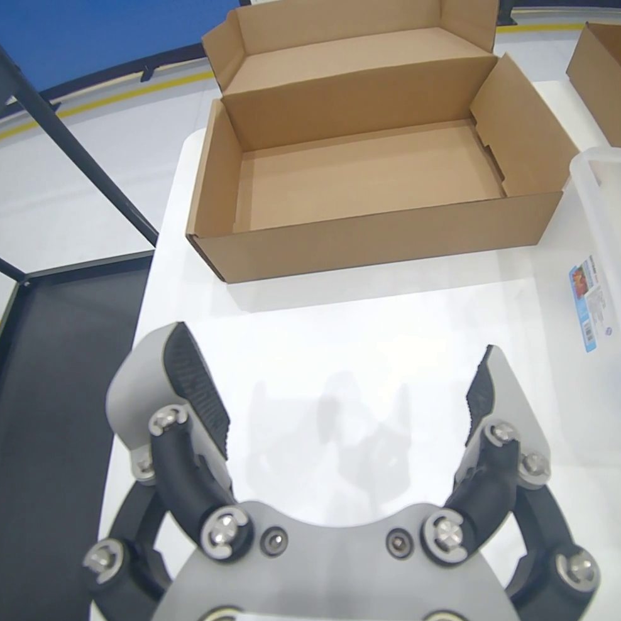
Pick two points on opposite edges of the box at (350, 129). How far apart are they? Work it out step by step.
True size ≈ 31.1 cm
Edge pixels: (203, 148), (544, 104)
Size in the image = √((544 - 203)² + (148 - 104)²) = 344 px
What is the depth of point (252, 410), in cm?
24.0
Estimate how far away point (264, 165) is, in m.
0.35
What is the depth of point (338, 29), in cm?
39.3
